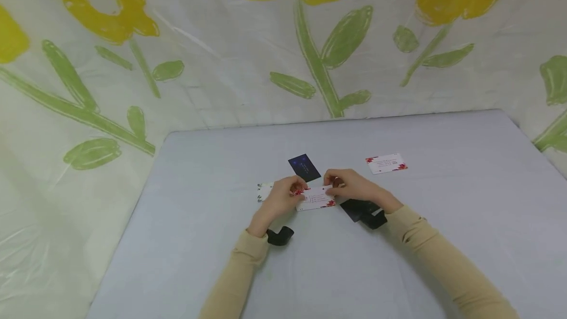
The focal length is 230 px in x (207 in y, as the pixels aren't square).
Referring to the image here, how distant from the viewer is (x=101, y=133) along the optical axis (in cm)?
49.1

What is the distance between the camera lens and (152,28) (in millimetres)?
430

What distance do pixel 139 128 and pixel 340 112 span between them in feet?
1.78

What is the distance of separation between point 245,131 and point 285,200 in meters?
0.32

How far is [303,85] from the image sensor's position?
0.54 metres

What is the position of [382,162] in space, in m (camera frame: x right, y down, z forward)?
(0.251, 0.008, 0.570)

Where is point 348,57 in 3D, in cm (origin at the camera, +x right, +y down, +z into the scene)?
(13.5, -23.5, 46.4)

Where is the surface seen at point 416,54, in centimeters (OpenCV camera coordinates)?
(27.5, -24.1, 45.7)

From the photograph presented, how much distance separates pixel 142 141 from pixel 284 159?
1.264ft

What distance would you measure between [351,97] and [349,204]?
11.60 inches

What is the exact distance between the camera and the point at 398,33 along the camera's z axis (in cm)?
42.1

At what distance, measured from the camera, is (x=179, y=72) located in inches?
20.30

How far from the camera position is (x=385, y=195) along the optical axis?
0.42 m

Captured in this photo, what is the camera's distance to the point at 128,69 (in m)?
0.51

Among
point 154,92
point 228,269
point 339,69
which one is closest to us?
point 228,269

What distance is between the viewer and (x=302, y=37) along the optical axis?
43.7 centimetres

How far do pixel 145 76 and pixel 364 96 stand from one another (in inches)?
20.54

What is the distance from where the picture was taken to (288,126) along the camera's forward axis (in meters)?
0.69

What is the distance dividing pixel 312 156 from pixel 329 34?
31.6 centimetres

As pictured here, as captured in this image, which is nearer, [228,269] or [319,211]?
[228,269]

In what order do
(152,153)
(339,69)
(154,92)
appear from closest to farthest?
(339,69) → (154,92) → (152,153)

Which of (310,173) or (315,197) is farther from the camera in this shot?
(310,173)
